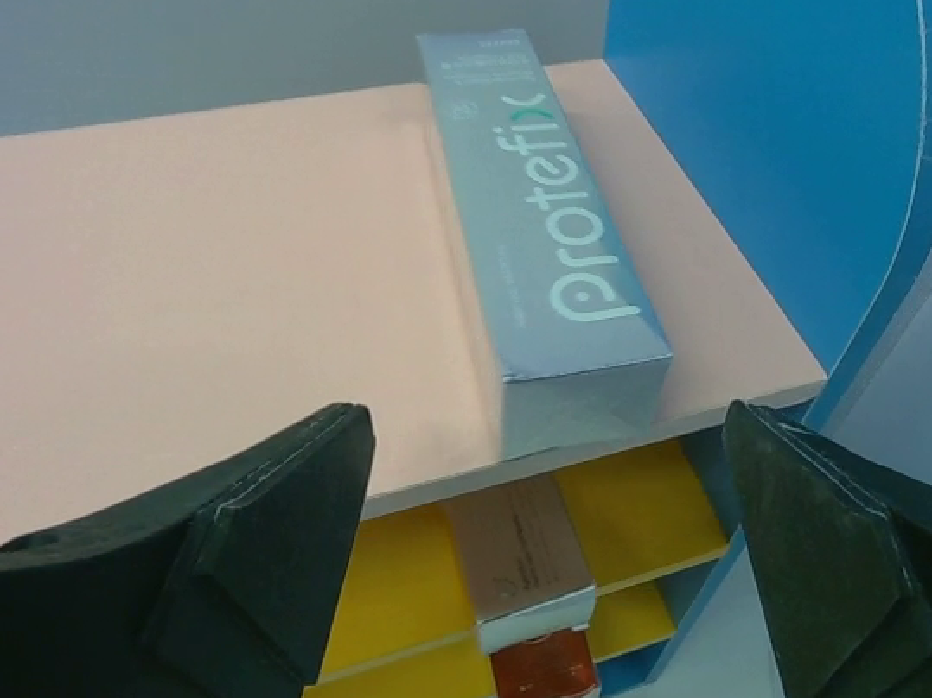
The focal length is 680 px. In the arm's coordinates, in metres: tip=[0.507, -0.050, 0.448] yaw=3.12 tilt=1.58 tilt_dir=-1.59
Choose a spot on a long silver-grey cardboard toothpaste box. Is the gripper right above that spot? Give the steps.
Long silver-grey cardboard toothpaste box: pixel (574, 353)
Spot straight below the gripper: (519, 614)
Gap right in the picture ~ 0.010 m
Gap up in the picture ~ 0.020 m
Picture right, in the arm's axes = (cos(yaw), sin(yaw)) = (cos(3.12), sin(3.12)) = (-1.000, 0.022)
Picture up, in the arm's axes = (-sin(yaw), cos(yaw)) = (-0.022, -1.000)
Move = gap right * picture right + gap up * picture up = 0.010 * (-1.000, 0.022) + 0.020 * (-0.022, -1.000) = (-0.010, -0.020) m
Goal = tip + move = (0.507, -0.050) + (-0.010, -0.020) = (0.497, -0.070) m
Length of the move = sqrt((-0.010)**2 + (-0.020)**2) = 0.022 m
Lined up (within 0.02 m)? 0.022 >= 0.02, so no
